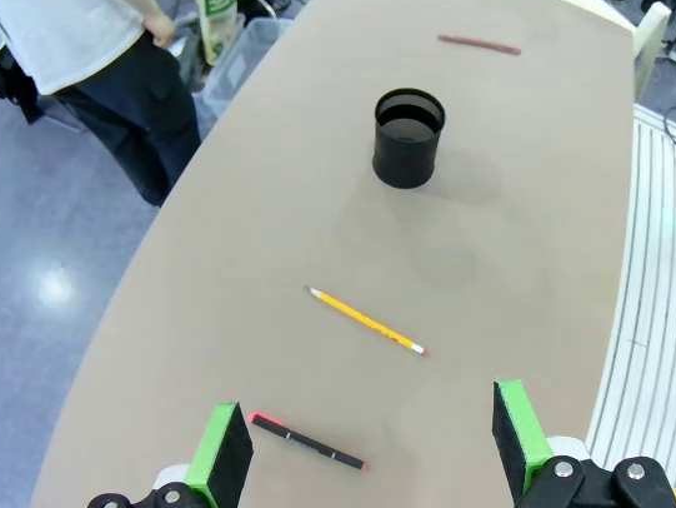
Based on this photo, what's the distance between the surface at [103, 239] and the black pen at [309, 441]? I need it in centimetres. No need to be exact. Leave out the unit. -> 153
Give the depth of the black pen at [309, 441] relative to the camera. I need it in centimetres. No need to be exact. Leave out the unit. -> 45
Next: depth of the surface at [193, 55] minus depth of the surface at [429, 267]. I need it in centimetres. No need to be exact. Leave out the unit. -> 118
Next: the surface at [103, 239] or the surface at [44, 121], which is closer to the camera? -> surface at [103, 239]
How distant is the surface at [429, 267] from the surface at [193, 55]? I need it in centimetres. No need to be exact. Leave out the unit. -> 162
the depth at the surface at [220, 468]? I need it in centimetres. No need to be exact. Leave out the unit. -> 11
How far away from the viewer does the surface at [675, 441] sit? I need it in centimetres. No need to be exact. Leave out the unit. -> 53
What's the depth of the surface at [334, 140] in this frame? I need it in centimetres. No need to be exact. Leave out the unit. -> 61
